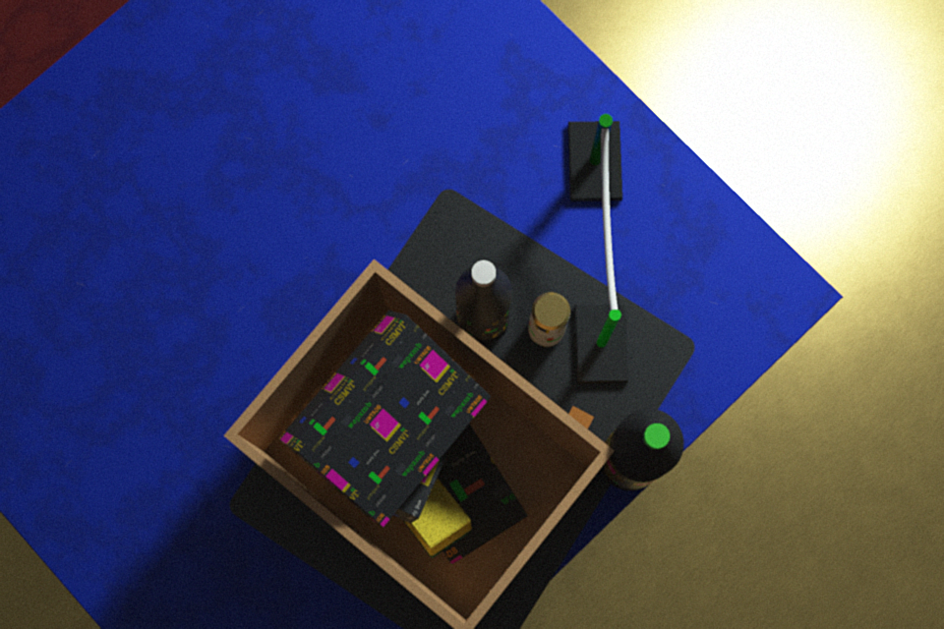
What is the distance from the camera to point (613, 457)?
5.823 feet

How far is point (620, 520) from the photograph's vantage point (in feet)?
8.977

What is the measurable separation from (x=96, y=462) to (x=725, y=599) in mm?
1327

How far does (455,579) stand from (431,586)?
0.118ft

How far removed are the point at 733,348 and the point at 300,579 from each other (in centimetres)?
70.6

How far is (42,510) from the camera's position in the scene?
1.948m

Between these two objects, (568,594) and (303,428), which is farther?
(568,594)

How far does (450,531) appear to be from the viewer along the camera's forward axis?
1.835 metres

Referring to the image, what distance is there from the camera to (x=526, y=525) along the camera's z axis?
1937mm

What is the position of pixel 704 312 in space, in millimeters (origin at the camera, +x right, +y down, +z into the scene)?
(341, -4, 2000)

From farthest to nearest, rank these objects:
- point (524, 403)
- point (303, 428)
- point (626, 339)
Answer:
point (626, 339) → point (524, 403) → point (303, 428)

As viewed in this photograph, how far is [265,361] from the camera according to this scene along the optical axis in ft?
6.529

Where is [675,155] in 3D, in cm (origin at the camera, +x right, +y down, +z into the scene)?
(30.5, -23.9, 204.9)

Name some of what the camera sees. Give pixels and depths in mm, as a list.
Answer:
- can [549, 318]: 1863 mm
- box [385, 417]: 1713 mm

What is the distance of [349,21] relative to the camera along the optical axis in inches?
82.51

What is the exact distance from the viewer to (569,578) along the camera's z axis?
2714mm

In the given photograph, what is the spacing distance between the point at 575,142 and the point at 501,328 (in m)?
0.322
